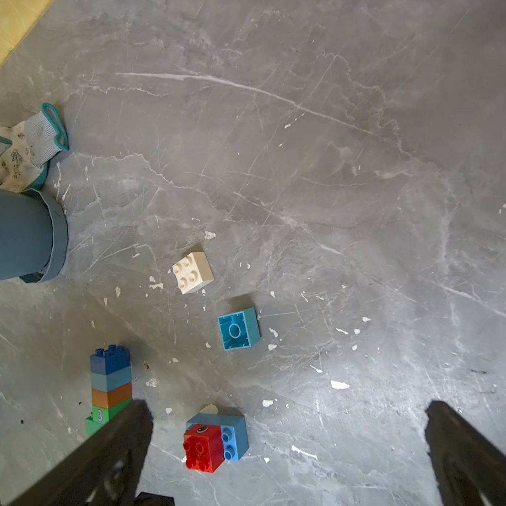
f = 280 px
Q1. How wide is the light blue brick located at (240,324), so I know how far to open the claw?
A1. 1.5 in

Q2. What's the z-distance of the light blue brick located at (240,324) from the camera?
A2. 10.9 in

